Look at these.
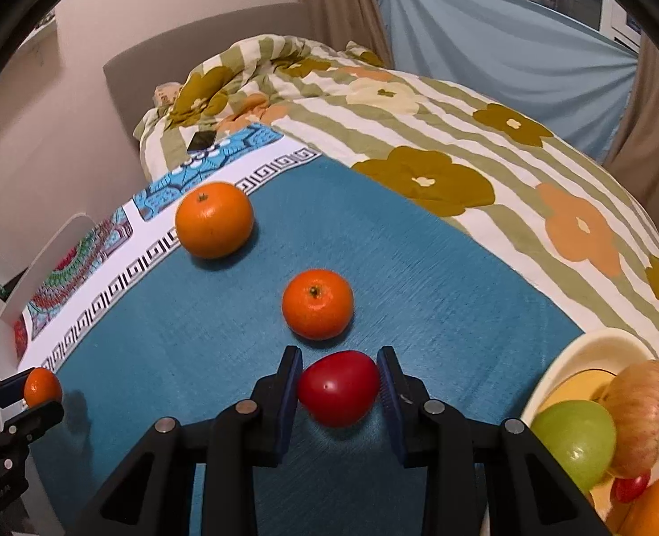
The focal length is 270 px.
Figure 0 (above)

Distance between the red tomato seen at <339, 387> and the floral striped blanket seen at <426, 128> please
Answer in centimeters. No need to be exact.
76 centimetres

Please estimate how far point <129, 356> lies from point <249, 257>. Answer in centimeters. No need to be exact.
12 centimetres

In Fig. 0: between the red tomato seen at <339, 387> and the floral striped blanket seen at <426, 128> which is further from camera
the floral striped blanket

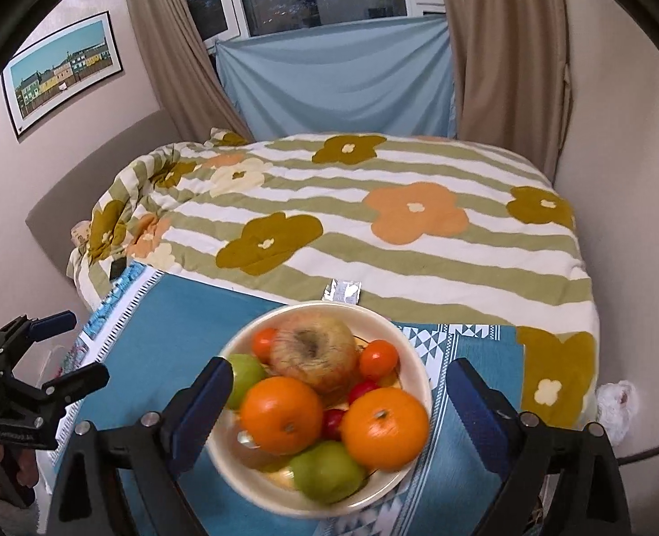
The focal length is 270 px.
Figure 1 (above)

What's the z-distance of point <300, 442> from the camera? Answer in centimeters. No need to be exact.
15 centimetres

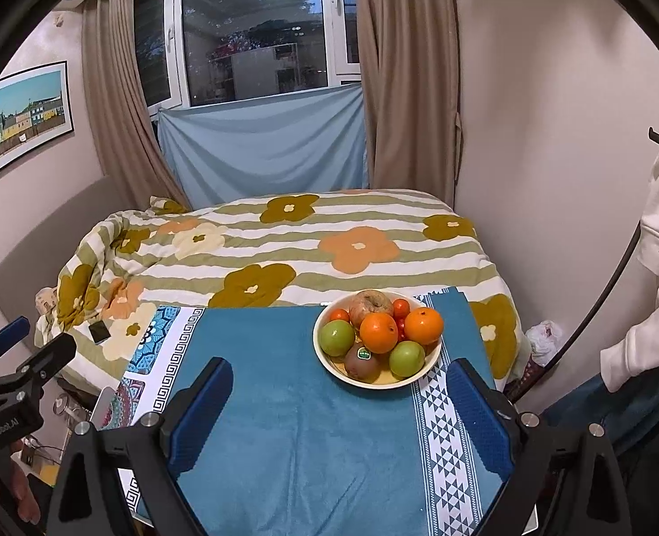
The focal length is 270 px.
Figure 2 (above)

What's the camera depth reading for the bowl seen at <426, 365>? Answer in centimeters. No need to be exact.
36 centimetres

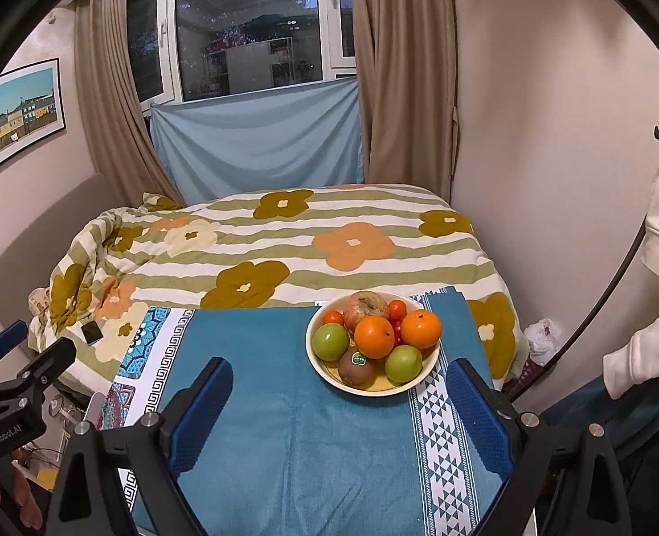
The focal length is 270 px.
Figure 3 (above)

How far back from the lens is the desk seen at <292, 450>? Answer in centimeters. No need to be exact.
29 centimetres

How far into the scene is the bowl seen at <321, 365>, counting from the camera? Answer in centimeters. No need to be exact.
37 centimetres

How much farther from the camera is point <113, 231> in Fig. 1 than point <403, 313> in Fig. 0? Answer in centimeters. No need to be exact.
73 centimetres

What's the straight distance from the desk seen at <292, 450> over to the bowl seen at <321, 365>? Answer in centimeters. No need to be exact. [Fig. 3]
13 centimetres

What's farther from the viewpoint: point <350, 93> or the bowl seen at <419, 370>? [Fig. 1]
point <350, 93>

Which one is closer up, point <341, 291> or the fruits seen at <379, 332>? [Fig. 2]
the fruits seen at <379, 332>

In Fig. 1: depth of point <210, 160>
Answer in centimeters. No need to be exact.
118 centimetres

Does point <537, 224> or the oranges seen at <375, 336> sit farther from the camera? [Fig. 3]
point <537, 224>

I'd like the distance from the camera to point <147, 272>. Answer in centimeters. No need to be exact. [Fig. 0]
19 centimetres

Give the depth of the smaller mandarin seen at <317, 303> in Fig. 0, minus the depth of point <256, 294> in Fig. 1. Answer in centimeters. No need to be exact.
-45 centimetres

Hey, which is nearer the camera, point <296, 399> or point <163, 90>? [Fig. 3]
point <296, 399>

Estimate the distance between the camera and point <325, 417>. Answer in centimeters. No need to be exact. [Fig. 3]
33 centimetres

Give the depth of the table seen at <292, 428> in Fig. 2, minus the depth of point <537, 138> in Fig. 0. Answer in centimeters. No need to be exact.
-30 centimetres

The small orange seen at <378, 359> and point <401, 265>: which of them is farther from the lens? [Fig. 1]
point <401, 265>

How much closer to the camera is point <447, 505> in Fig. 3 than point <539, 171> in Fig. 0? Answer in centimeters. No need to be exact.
32 centimetres

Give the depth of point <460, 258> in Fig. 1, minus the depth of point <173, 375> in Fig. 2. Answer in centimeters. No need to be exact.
16 centimetres

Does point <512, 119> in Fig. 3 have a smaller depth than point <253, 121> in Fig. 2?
yes

